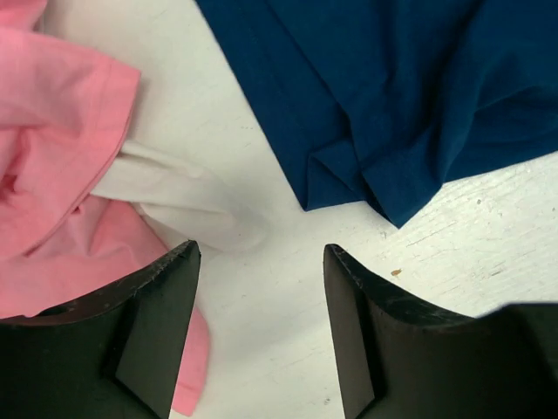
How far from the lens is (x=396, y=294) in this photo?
3.52 inches

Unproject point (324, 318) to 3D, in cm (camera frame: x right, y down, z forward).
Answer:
(3.9, 7.8, 25.4)

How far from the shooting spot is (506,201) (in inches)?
8.73

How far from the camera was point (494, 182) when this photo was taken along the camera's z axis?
8.65 inches

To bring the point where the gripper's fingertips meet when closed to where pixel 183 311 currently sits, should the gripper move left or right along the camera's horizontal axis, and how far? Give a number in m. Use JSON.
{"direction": "left", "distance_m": 0.028}

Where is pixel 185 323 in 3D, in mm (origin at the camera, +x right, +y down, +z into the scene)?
(-34, 43, 133)

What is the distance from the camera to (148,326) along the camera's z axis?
0.095m

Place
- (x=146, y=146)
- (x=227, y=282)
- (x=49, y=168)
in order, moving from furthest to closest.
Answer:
(x=227, y=282) > (x=146, y=146) > (x=49, y=168)

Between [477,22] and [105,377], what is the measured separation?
217 millimetres

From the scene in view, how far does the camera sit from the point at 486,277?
23.5 cm

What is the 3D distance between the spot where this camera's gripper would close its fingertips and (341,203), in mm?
95

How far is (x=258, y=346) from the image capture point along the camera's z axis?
10.43 inches

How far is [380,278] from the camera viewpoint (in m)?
0.102

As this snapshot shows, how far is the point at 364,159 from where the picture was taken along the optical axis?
214 millimetres

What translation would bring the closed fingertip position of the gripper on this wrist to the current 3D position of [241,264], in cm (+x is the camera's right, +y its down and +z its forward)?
(-1.7, 2.1, 10.1)

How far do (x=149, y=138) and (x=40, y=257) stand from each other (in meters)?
0.109

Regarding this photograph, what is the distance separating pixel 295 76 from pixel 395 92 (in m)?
0.062

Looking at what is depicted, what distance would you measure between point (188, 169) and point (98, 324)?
16.7 centimetres

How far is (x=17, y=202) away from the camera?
200 millimetres

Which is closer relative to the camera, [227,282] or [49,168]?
[49,168]

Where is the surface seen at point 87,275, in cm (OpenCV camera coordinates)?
(-13.1, 4.4, 24.0)

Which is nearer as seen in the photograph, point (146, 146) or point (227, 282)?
point (146, 146)

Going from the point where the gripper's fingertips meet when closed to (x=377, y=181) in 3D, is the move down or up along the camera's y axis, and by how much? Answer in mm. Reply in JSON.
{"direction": "up", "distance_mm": 36}

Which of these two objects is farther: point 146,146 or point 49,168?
point 146,146

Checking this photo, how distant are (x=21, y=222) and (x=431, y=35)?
0.264 meters

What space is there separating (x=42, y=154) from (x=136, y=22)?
102 mm

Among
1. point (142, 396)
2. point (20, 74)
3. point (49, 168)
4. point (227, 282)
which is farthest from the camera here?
point (227, 282)
